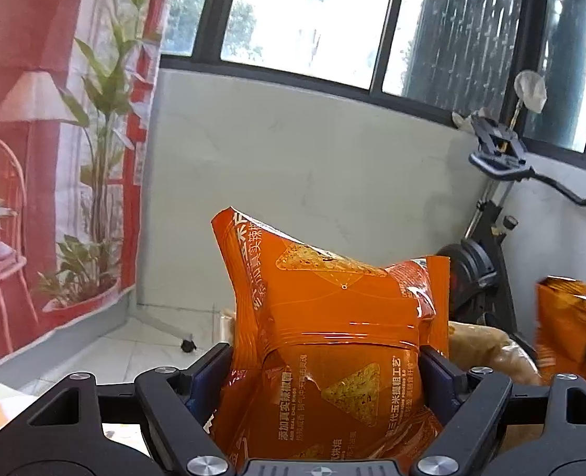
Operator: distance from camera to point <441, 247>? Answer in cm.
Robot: about 169.9 cm
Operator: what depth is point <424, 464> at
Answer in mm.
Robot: about 57 mm
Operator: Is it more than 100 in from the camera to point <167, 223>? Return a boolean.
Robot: false
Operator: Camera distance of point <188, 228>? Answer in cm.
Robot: about 154.4 cm
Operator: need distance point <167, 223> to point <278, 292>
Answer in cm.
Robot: about 148.6 cm
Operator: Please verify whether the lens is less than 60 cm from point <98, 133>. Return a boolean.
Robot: false
